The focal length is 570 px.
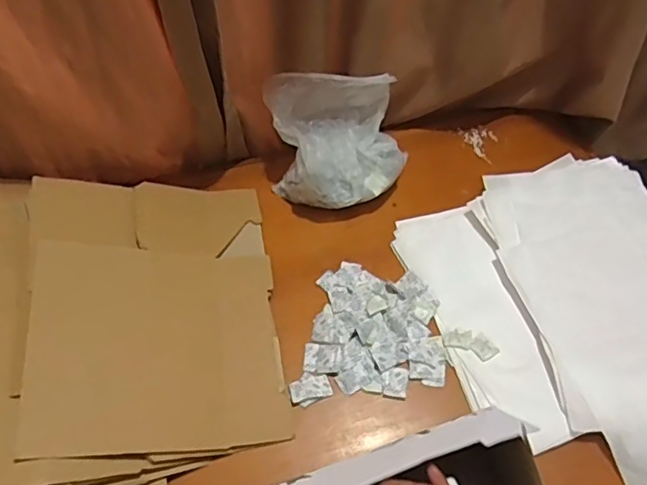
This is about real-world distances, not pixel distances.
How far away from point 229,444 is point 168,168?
18.92 inches

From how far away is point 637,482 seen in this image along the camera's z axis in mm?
675

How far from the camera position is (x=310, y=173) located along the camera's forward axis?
833mm

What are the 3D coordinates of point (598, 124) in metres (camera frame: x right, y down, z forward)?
(0.456, -0.195, 0.954)

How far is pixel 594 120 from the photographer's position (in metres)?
0.949

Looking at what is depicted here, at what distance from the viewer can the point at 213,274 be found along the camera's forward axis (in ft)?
2.659

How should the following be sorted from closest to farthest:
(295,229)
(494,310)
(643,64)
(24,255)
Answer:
(24,255) → (494,310) → (295,229) → (643,64)

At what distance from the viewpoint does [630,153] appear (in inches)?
43.75

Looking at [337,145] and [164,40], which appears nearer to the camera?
[164,40]

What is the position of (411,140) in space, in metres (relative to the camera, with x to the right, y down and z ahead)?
(0.153, -0.177, 0.995)

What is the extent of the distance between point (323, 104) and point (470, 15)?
246mm

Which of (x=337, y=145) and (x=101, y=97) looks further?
(x=337, y=145)

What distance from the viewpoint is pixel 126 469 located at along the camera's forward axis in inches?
25.26

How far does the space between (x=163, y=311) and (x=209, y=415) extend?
0.154 meters

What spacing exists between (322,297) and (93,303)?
1.006 feet

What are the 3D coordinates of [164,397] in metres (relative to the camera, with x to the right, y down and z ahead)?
(-0.198, 0.192, 0.705)

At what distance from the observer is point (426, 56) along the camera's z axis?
898 millimetres

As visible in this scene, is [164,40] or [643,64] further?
[643,64]

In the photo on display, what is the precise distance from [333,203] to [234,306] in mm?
218

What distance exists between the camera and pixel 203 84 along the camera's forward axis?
773mm

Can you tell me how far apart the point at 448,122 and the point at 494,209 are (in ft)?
0.746

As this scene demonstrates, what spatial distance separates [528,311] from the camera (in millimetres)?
791

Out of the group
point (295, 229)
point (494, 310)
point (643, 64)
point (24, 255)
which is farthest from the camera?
point (643, 64)
